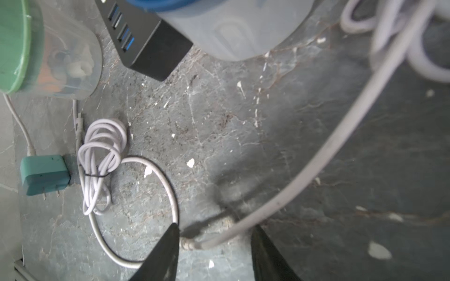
Q1. Which way would a fan aimed from the black power strip at the teal adapter push the air, right or left as seen by the camera?
(1) left
(2) right
A1. 1

Q2. If the teal adapter drifted to the right in the image and the black power strip didn't move, would the two get closer horizontally?
(1) no
(2) yes
A2. 2

Q3. In a camera frame with z pointing forward, is the z-offset from the teal adapter to the black power strip negative or positive?
(1) negative
(2) positive
A3. 1

Q4. In a NumPy image array indexed as img[row, col] with row 0 at the top, is the row index of the teal adapter larger than that of the black power strip?
(1) no
(2) yes
A4. 2

Q5. In a depth image where larger numbers mean farther from the camera, which would have the larger value, the teal adapter or the black power strip?
(1) the black power strip
(2) the teal adapter
A5. 2

